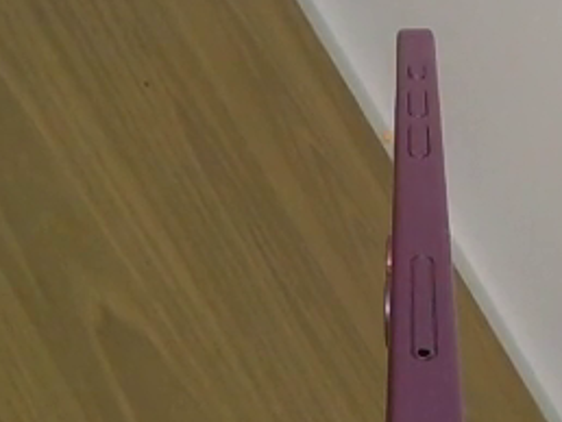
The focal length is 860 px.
the surface at (144, 125) depth (from camera)	0.429 m
farther item, the surface at (44, 277) vs the surface at (377, 175)	the surface at (377, 175)
the surface at (227, 9) z distance from camera	0.500 m
